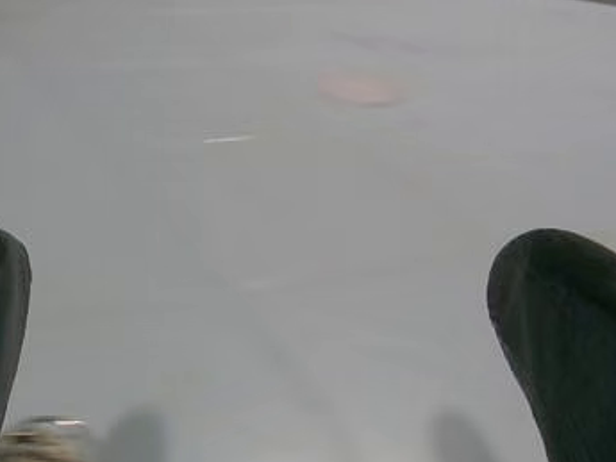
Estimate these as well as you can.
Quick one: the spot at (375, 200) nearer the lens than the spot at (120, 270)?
no
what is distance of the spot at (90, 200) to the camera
about 266 mm
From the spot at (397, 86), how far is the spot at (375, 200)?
about 148 mm
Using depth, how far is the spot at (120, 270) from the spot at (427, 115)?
about 216 mm
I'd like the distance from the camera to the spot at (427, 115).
about 393 mm
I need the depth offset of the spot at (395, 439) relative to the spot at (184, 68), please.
about -226 mm
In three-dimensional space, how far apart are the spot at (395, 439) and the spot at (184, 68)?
about 283 mm
